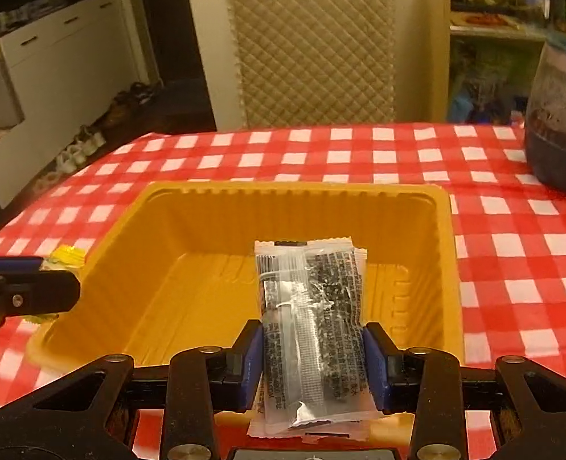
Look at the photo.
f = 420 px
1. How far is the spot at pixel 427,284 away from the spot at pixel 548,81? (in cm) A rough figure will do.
26 cm.
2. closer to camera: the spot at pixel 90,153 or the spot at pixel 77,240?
The spot at pixel 77,240.
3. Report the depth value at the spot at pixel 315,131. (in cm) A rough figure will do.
56 cm.
